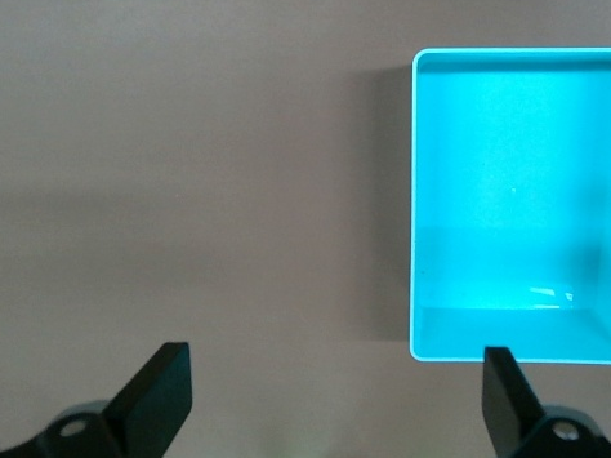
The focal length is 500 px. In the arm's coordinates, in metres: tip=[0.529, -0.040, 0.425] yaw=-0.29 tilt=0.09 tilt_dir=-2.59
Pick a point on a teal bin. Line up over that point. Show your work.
Teal bin: at (539, 145)
Going straight down, the gripper lands at: (383, 161)
Offset right in the image ≈ 0.171 m
Offset up in the image ≈ 0.017 m
Image right, in the arm's axes = (cos(yaw), sin(yaw)) = (cos(-0.29), sin(-0.29)) = (0.958, -0.286)
Image up, in the arm's axes = (-sin(yaw), cos(yaw)) = (0.286, 0.958)
Move = offset right × image right + offset up × image up = 0.171 × (0.958, -0.286) + 0.017 × (0.286, 0.958) = (0.169, -0.033) m
New position = tip + move = (0.529, -0.040) + (0.169, -0.033) = (0.698, -0.073) m
Distance to move = √(0.169² + (-0.033)²) = 0.172 m
Lined up before the move (within 0.02 m)? 0.172 ≥ 0.02, so no
